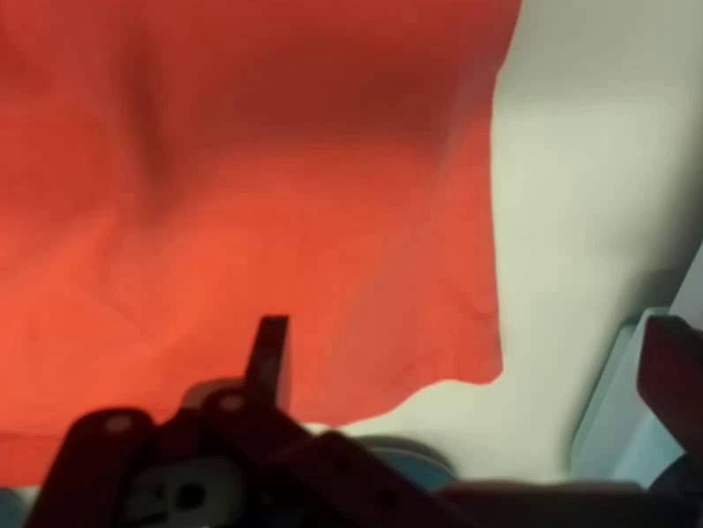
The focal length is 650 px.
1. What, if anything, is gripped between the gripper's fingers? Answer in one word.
Nothing
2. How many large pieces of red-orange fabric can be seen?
There is one large piece of red-orange fabric.
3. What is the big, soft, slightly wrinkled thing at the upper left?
A red-orange cloth
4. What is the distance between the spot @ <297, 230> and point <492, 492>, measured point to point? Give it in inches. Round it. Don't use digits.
five inches
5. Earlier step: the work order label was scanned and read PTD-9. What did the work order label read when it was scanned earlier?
PTD-9
